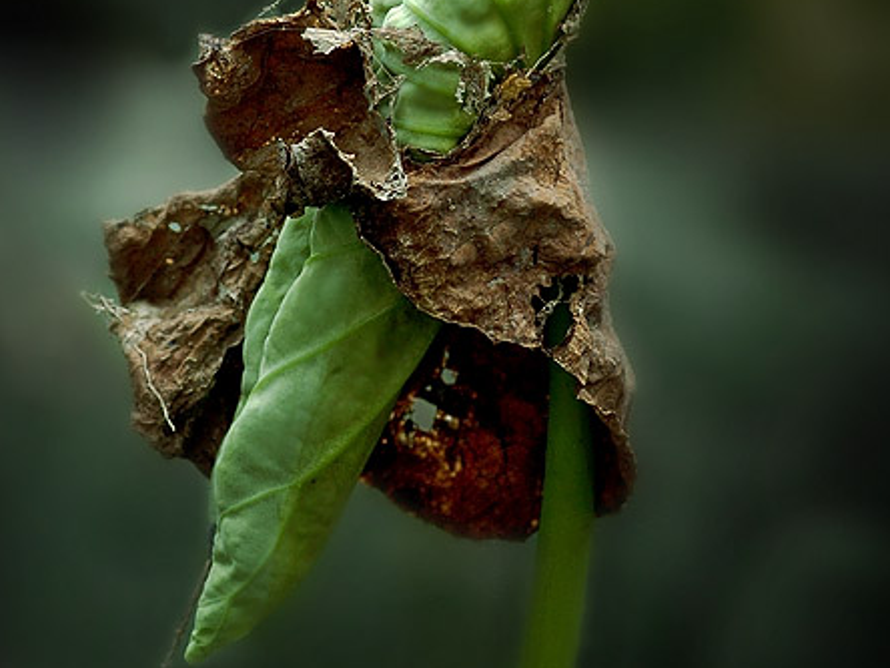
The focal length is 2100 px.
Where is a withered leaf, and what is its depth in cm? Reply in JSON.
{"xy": [516, 249], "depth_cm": 14.4}
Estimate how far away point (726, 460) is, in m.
0.194
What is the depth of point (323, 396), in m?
0.148
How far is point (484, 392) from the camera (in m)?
0.164
